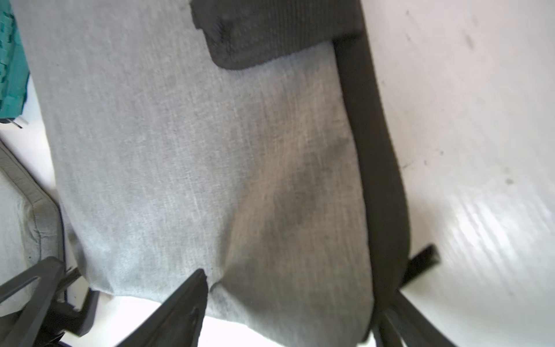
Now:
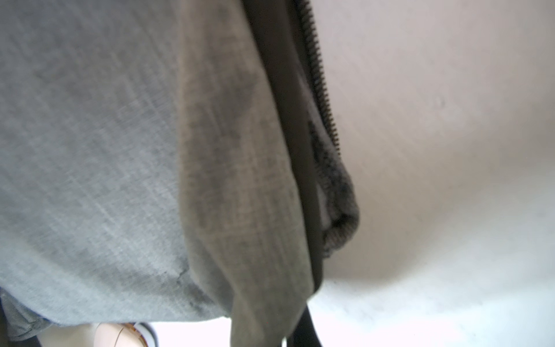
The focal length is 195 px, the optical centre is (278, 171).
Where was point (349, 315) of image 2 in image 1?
out of view
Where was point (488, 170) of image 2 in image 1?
out of view
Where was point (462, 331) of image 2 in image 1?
out of view
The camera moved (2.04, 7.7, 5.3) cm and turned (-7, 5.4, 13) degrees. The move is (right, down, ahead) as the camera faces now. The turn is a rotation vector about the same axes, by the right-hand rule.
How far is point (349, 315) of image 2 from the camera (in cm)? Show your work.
Match in image 1: out of view, so can't triangulate
Depth: about 10.3 cm
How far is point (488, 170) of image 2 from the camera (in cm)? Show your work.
Match in image 1: out of view, so can't triangulate
Depth: about 6.5 cm
